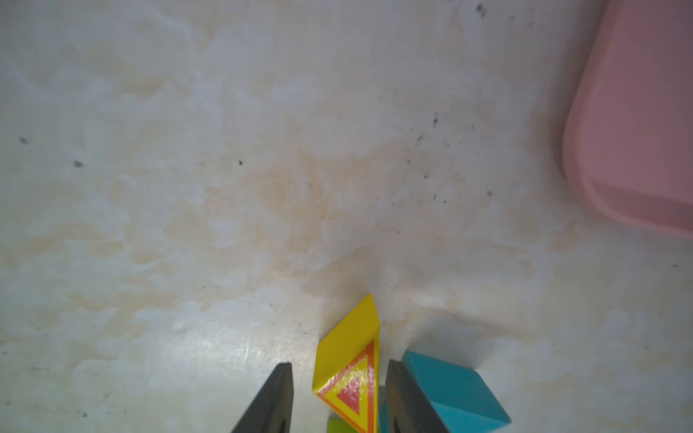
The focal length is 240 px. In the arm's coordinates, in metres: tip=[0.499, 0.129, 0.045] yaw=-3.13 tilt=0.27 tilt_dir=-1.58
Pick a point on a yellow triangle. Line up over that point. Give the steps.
Yellow triangle: pixel (349, 337)
Spot straight below the gripper: (343, 357)
Error right in the image ≈ 0.002 m
Error up in the image ≈ 0.004 m
Image right, in the arm's axes = (cos(yaw), sin(yaw)) = (cos(-3.13), sin(-3.13)) = (-1.000, -0.012)
Image up, in the arm's axes = (-sin(yaw), cos(yaw)) = (0.012, -1.000)
Move = error right * image right + error up * image up = 0.002 * (-1.000, -0.012) + 0.004 * (0.012, -1.000) = (-0.002, -0.004) m
Goal = tip + move = (0.499, 0.129) + (-0.002, -0.004) = (0.497, 0.125) m
Distance to move = sqrt((-0.002)^2 + (-0.004)^2) = 0.004 m
Lined up to begin with (within 0.02 m)? 0.004 < 0.02, so yes
